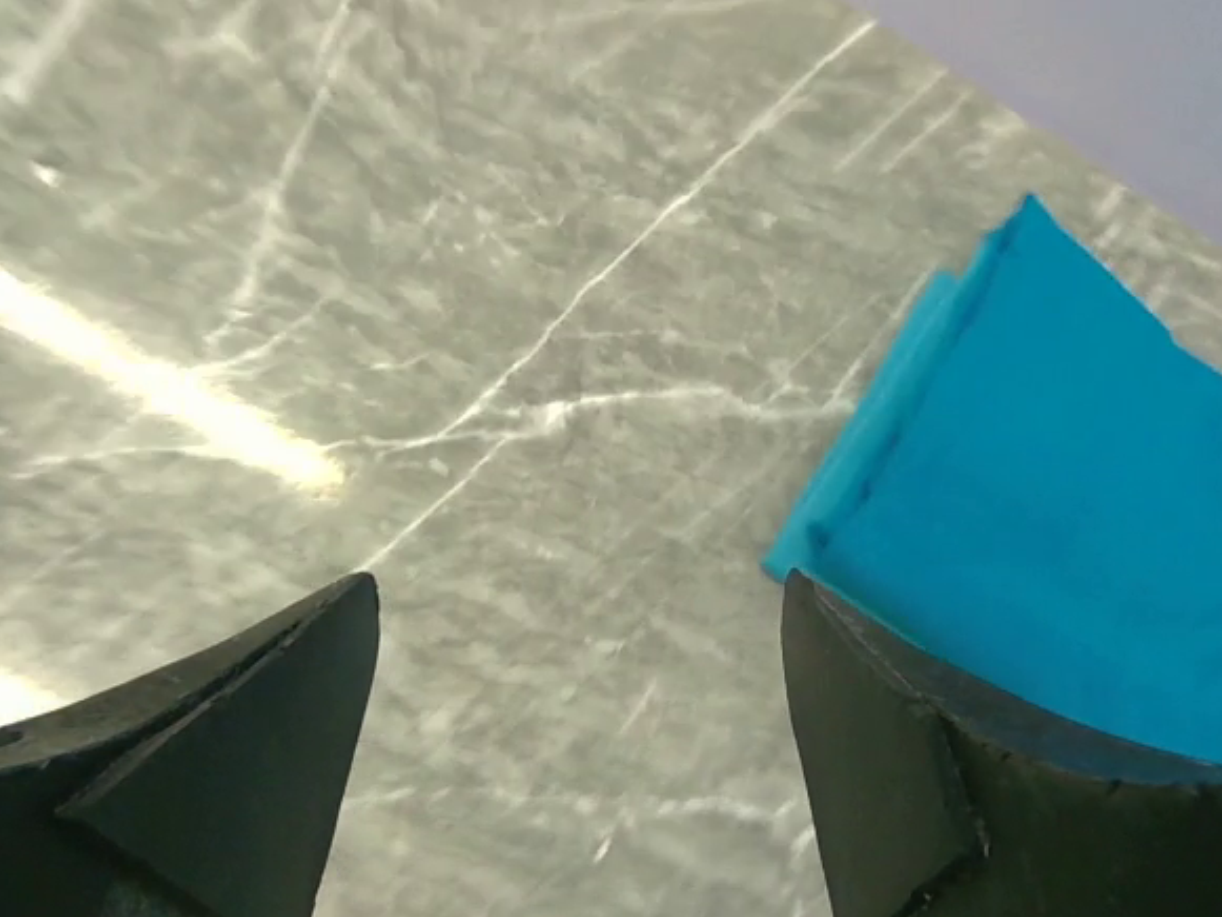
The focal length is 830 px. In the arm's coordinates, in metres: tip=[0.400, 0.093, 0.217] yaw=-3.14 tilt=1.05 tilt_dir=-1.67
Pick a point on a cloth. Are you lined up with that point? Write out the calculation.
Cloth: at (1035, 497)
Where the gripper would land if it went straight down: (509, 615)
Gap right in the picture ≈ 0.237 m
Gap up in the picture ≈ 0.055 m
Picture right, in the arm's axes = (cos(yaw), sin(yaw)) = (cos(-3.14), sin(-3.14)) = (-1.000, -0.002)
Picture up, in the arm's axes = (-sin(yaw), cos(yaw)) = (0.002, -1.000)
Move = gap right × picture right + gap up × picture up = 0.237 × (-1.000, -0.002) + 0.055 × (0.002, -1.000) = (-0.237, -0.055) m
Target = tip + move = (0.400, 0.093) + (-0.237, -0.055) = (0.163, 0.038) m
Length of the move = √((-0.237)² + (-0.055)²) = 0.243 m
Lined up (within 0.02 m)? 0.243 ≥ 0.02, so no
